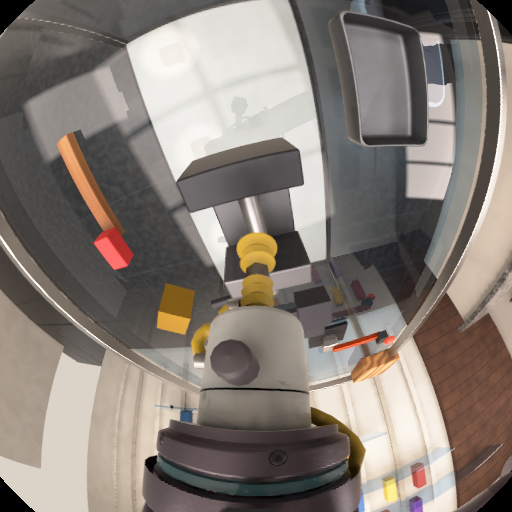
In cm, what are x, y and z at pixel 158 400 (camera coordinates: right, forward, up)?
(-115.4, 179.2, -171.0)

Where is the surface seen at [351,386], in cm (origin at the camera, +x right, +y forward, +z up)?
(94.8, 158.0, -129.6)

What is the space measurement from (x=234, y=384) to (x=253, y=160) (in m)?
0.105

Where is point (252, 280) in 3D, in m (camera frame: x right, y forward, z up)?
(-0.002, 0.098, -0.012)

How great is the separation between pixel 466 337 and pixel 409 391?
101.5cm

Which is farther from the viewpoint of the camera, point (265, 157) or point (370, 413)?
point (370, 413)

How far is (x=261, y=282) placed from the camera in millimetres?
98

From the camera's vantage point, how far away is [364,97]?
13.2cm

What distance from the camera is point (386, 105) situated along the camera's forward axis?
0.134 meters

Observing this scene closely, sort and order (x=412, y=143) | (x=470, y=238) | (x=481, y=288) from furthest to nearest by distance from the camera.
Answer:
(x=481, y=288) > (x=470, y=238) > (x=412, y=143)

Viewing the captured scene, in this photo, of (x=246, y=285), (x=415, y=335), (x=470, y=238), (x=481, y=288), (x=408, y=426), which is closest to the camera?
(x=246, y=285)

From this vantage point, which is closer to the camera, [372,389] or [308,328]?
[308,328]

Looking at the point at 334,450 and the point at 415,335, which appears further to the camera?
the point at 415,335

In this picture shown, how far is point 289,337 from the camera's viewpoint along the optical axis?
65 millimetres

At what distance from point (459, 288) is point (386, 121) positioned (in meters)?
1.907

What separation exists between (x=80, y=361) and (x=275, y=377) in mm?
6173

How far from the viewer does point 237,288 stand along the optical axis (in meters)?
0.174

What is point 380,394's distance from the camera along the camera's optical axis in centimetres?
138.9

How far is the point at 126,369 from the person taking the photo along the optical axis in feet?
7.078

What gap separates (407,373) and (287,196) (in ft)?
7.656

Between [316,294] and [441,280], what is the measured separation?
31.8 cm

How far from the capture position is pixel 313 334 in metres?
0.399

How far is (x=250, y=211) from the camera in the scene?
14.5 centimetres
